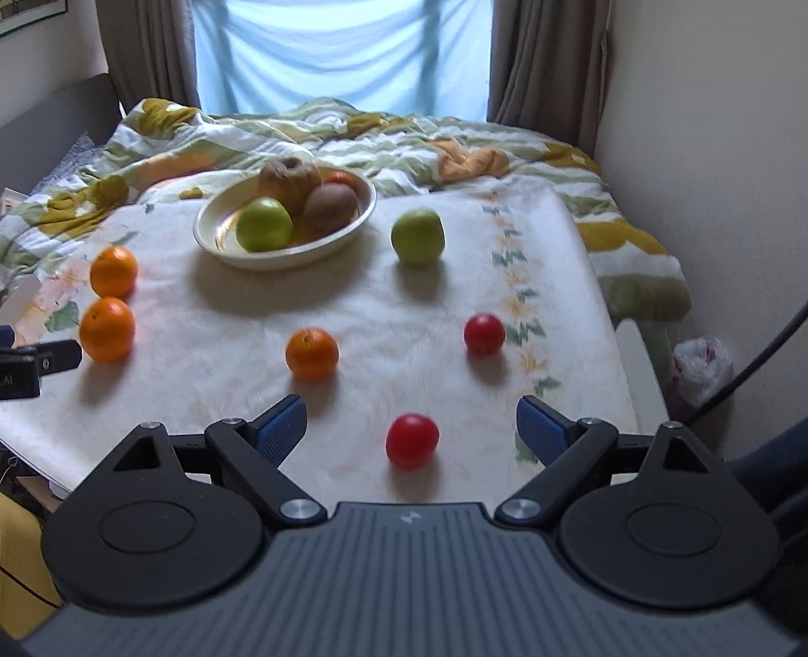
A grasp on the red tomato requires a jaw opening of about 28 mm.
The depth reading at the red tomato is 198 mm.
